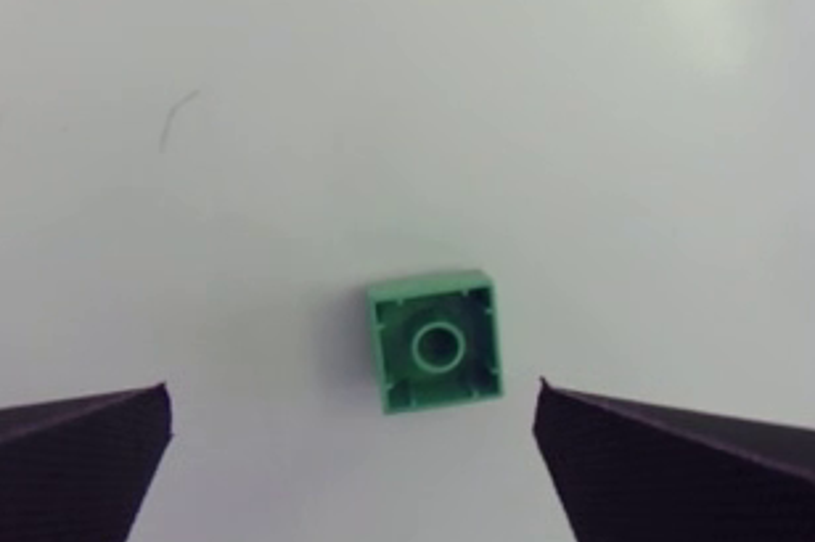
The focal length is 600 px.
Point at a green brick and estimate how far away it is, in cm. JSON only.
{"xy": [432, 313], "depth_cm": 15.6}
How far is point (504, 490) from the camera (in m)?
0.17
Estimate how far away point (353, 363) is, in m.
0.17
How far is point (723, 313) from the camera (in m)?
0.17
